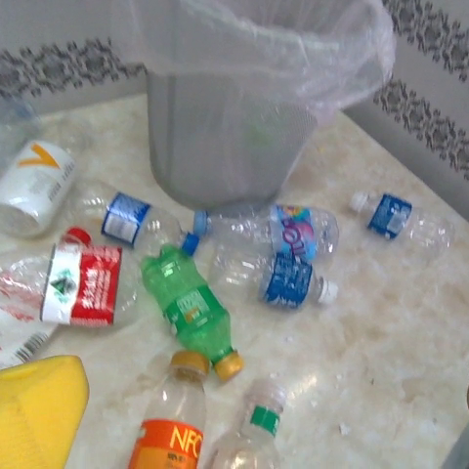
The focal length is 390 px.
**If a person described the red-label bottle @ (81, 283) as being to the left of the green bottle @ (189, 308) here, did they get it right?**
yes

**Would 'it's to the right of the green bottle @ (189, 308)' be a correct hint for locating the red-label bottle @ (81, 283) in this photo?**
no

